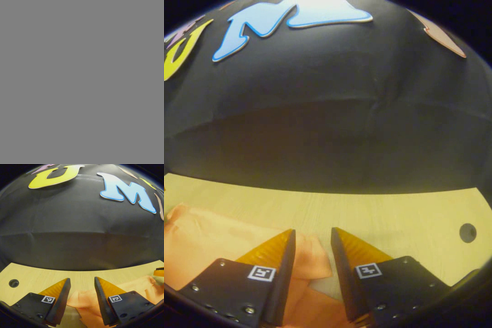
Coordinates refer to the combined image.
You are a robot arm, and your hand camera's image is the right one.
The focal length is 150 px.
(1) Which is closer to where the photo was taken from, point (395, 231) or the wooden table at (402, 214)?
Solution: Point (395, 231), I think.
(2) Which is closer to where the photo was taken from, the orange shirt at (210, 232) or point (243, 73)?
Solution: The orange shirt at (210, 232), I think.
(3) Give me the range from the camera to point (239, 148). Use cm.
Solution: Looks like 24.8 centimetres.
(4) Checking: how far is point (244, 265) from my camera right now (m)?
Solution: Around 0.057 metres.
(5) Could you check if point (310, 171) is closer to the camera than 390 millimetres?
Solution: Yes
